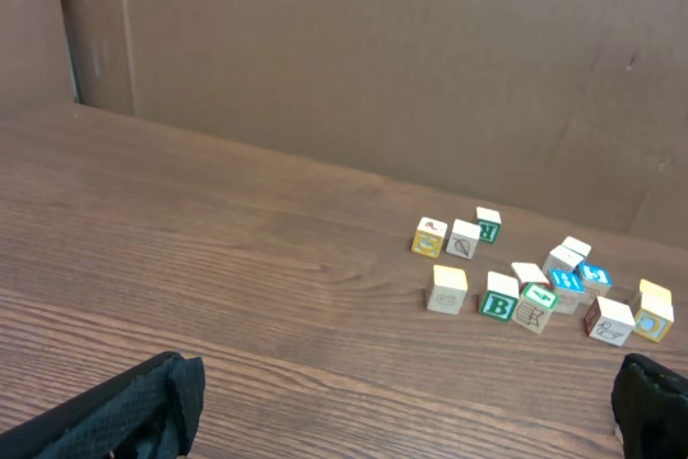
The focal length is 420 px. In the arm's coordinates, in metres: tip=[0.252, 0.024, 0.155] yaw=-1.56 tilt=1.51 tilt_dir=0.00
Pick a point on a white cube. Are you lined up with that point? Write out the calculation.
White cube: at (463, 241)
Where the gripper would land if it went straight down: below the picture
Gap right in the picture ≈ 0.111 m
Gap up in the picture ≈ 0.328 m
Picture right, in the arm's axes = (cos(yaw), sin(yaw)) = (cos(-1.56), sin(-1.56)) = (0.011, -1.000)
Picture up, in the arm's axes = (-sin(yaw), cos(yaw)) = (1.000, 0.011)
Move = gap right × picture right + gap up × picture up = 0.111 × (0.011, -1.000) + 0.328 × (1.000, 0.011) = (0.329, -0.107) m
New position = tip + move = (0.252, 0.024) + (0.329, -0.107) = (0.581, -0.083) m
Distance to move = √(0.329² + (-0.107)²) = 0.346 m
Lined up (within 0.02 m)? 0.346 ≥ 0.02, so no
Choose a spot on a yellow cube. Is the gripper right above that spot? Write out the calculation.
Yellow cube: at (432, 230)
Where the gripper would land if it went straight down: below the picture
Gap right in the picture ≈ 0.073 m
Gap up in the picture ≈ 0.325 m
Picture right, in the arm's axes = (cos(yaw), sin(yaw)) = (cos(-1.56), sin(-1.56)) = (0.011, -1.000)
Picture up, in the arm's axes = (-sin(yaw), cos(yaw)) = (1.000, 0.011)
Move = gap right × picture right + gap up × picture up = 0.073 × (0.011, -1.000) + 0.325 × (1.000, 0.011) = (0.326, -0.069) m
New position = tip + move = (0.252, 0.024) + (0.326, -0.069) = (0.578, -0.045) m
Distance to move = √(0.326² + (-0.069)²) = 0.333 m
Lined up (within 0.02 m)? 0.333 ≥ 0.02, so no
